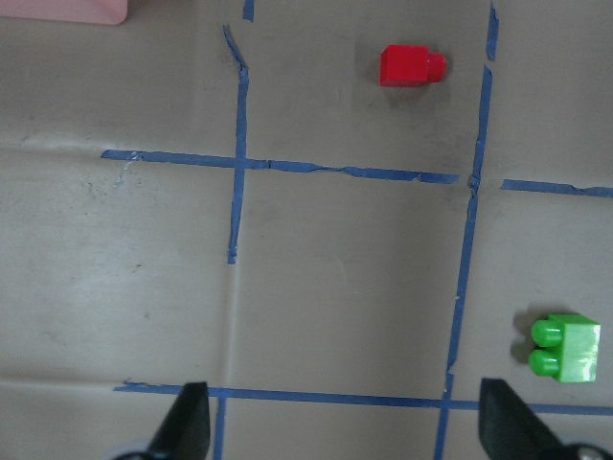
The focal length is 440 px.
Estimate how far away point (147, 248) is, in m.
0.444
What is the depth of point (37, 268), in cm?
44.4
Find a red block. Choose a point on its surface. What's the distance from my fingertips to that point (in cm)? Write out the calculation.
Where the fingertips would meet: pixel (341, 391), depth ≈ 16.0 cm
Red block: pixel (407, 66), depth ≈ 39.8 cm
Forward = object depth − fingertip depth = 39.8 − 16.0 = 23.8 cm
Right of the fingertips ≈ 7.7 cm
Down from the fingertips ≈ -20.6 cm
Total distance = √(forward² + right² + down²) = √(23.8² + 7.7² + (-20.6)²) = 32.4 cm
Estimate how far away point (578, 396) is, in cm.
48.4
